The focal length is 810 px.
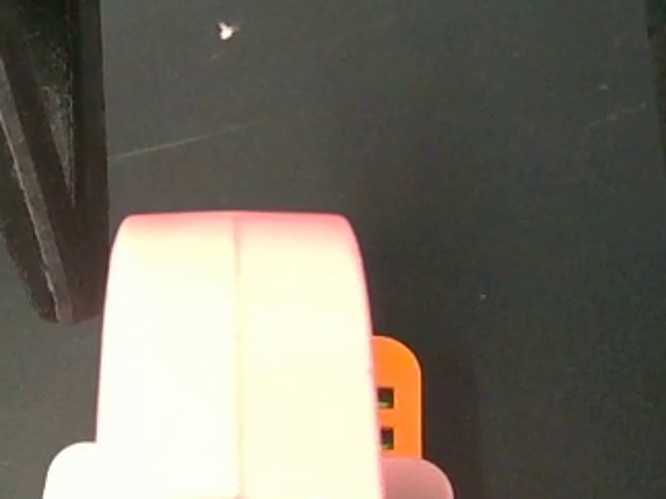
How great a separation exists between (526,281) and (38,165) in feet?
0.523

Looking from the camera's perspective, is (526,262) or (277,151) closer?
(526,262)

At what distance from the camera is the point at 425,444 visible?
0.207 metres

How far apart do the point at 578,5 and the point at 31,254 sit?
23.0 cm

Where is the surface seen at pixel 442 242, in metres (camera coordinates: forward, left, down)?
(0.238, -0.030, -0.002)

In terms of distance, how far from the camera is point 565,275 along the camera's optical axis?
23.0 centimetres

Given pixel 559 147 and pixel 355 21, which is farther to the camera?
pixel 355 21

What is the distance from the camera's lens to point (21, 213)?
0.100 m

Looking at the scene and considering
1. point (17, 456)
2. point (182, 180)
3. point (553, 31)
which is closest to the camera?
point (17, 456)

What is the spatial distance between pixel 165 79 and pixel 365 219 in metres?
0.092

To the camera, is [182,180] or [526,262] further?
[182,180]

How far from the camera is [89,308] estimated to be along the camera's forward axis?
0.361 ft

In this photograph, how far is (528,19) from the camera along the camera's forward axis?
0.921 feet

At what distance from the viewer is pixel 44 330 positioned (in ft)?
0.754

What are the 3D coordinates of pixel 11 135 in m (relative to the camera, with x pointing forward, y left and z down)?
(0.096, 0.040, -0.014)

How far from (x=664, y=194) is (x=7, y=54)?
0.649 feet

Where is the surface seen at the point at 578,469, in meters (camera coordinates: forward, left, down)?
(0.202, -0.058, 0.053)

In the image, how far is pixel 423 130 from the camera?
0.851 feet

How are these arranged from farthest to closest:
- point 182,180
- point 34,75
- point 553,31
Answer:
point 553,31
point 182,180
point 34,75

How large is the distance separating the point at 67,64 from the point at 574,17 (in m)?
0.201

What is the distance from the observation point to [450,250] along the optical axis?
0.236m

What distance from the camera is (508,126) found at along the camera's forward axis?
25.8 cm

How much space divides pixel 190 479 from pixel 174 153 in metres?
0.221
